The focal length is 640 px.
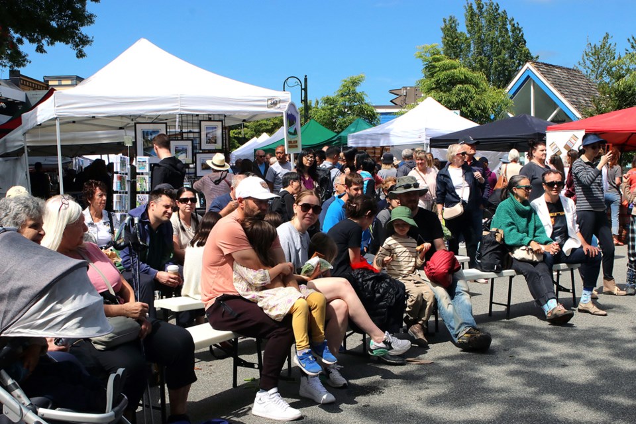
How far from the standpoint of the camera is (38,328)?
8.50ft

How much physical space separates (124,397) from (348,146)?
15807 mm

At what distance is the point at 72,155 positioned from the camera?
2005cm

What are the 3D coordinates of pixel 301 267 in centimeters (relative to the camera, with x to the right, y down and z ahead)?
(-14, 47, 539)

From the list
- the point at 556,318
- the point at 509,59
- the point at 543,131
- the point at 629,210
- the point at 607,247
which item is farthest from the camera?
the point at 509,59

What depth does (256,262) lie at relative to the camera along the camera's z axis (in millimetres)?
4496

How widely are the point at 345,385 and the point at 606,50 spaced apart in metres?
24.2

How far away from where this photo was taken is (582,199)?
7691 mm

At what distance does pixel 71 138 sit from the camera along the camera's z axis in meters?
16.1

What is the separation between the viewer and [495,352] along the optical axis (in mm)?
5680

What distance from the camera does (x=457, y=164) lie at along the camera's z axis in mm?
8898

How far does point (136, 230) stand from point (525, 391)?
2.97 m

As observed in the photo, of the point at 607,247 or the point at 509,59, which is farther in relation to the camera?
the point at 509,59

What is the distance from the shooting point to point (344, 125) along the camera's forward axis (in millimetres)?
35156

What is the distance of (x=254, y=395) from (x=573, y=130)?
9068mm

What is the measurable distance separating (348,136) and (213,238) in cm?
1359

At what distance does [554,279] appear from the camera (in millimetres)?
9203

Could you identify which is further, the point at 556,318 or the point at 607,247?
the point at 607,247

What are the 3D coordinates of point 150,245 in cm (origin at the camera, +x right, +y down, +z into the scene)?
(-148, 30, 565)

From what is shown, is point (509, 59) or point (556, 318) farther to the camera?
point (509, 59)

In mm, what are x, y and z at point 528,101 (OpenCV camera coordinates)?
(8961, -4699, 27250)

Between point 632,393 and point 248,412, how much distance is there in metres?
2.73

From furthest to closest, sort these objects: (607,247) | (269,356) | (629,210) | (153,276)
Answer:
(629,210)
(607,247)
(153,276)
(269,356)
